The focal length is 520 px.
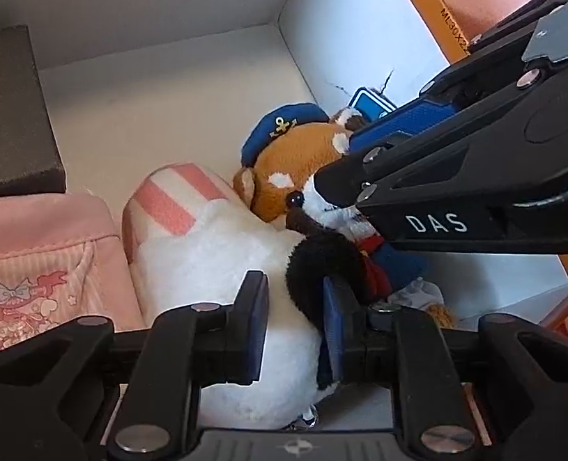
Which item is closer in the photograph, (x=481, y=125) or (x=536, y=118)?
(x=536, y=118)

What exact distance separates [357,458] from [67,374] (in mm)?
47

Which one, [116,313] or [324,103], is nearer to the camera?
[116,313]

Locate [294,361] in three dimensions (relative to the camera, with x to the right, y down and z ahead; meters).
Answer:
(0.003, 0.038, 0.147)

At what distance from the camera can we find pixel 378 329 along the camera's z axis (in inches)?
4.07

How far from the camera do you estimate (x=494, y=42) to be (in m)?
0.158

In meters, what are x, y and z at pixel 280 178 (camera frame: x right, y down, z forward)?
(-0.001, -0.021, 0.212)

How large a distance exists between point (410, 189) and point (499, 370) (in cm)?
5.4

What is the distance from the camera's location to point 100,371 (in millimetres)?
86

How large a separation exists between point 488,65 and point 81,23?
0.184 m

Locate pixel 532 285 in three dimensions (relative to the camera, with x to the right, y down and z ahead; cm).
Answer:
(9.2, 2.3, 17.8)

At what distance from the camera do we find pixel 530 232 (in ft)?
0.312

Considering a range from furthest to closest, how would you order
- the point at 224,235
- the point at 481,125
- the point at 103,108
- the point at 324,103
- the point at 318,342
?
the point at 324,103 → the point at 103,108 → the point at 224,235 → the point at 318,342 → the point at 481,125

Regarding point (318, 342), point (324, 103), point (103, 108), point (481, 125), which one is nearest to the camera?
point (481, 125)

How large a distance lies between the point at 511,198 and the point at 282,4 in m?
0.233

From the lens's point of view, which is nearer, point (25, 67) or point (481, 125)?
point (481, 125)

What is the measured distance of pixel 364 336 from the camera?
0.332 ft

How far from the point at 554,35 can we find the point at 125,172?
0.191m

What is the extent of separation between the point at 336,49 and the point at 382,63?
0.036 metres

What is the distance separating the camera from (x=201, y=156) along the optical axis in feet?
0.832

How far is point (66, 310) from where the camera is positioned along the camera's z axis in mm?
158

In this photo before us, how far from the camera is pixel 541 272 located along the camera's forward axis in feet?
0.570

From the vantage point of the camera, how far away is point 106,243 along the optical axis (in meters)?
0.174
